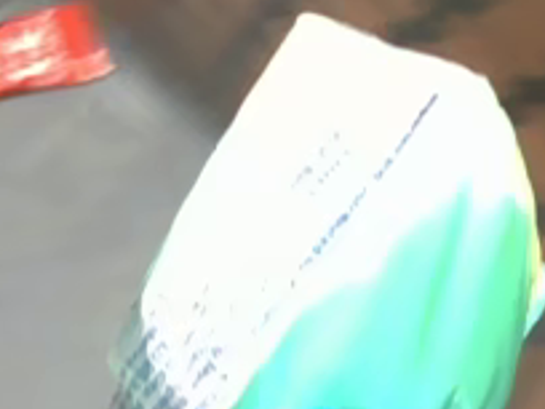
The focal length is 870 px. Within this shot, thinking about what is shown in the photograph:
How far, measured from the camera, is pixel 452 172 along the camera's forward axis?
0.231ft

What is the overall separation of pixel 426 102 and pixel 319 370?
0.02m

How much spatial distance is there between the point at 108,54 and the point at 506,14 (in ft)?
0.68

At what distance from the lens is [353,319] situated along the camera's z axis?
69 millimetres

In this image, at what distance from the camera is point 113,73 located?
0.38m

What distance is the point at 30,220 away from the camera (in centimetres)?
36.4

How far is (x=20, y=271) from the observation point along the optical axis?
1.182 feet

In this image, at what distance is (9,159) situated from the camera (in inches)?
14.34

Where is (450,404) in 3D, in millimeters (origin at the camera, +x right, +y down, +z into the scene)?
(14, 16, 70)

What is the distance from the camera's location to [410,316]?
0.07 m

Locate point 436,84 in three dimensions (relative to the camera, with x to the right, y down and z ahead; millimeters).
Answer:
(14, -10, 72)

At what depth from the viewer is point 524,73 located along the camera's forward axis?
0.744 ft

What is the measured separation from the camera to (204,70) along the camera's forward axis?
13.86 inches

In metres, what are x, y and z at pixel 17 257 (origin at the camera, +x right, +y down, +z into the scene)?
(-0.104, 0.021, 0.360)
